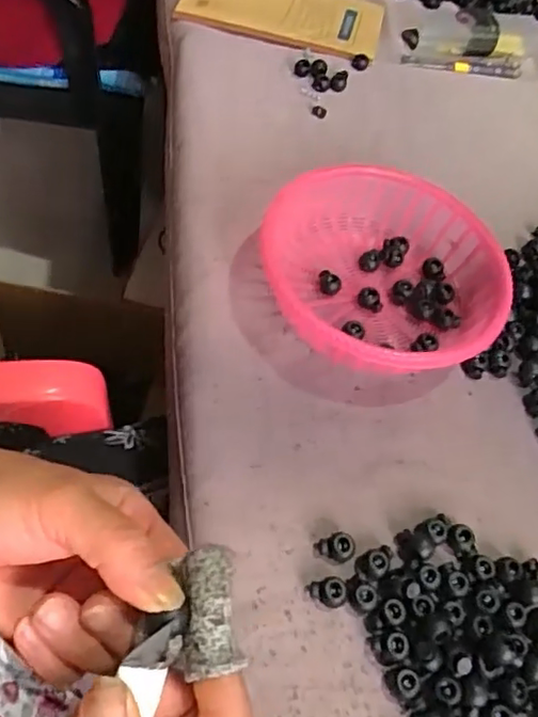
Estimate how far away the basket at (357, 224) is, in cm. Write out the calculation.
Edge pixels: (263, 268), (510, 268)
Real size ≈ 17.1 cm
Size in pixels = 510 − 263 = 247 px
Focal length ≈ 620 px
Distance = focal length × real size / size in pixels = 620 × 17.1 / 247 = 42.9 cm
